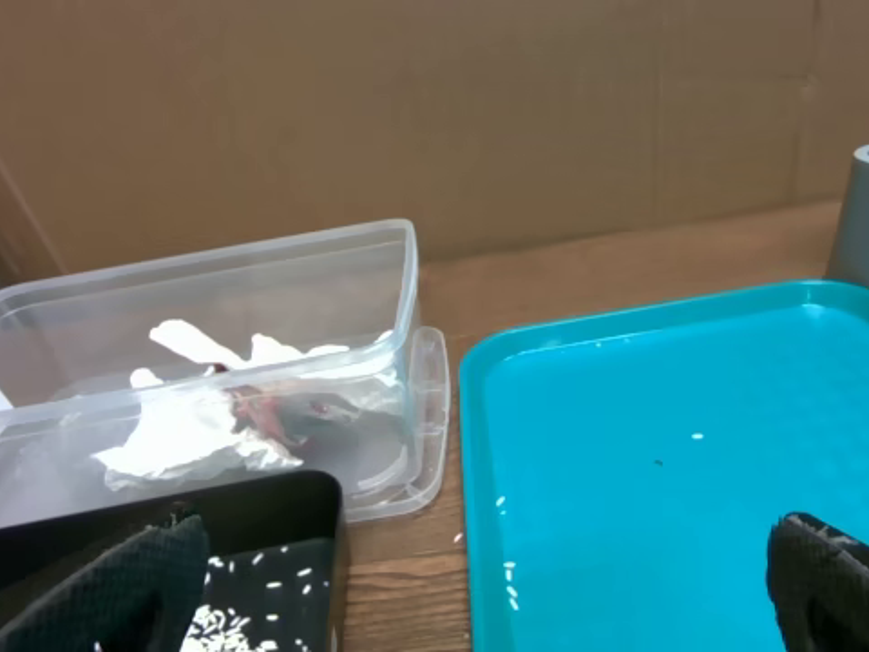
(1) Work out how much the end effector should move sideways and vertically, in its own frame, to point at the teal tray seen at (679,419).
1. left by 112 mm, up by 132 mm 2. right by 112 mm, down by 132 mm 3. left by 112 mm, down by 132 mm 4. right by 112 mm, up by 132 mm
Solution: 2
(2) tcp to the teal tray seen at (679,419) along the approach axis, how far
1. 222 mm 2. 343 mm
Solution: 1
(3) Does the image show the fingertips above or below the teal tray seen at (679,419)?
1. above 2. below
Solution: 2
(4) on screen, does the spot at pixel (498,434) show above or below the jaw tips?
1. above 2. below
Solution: 1
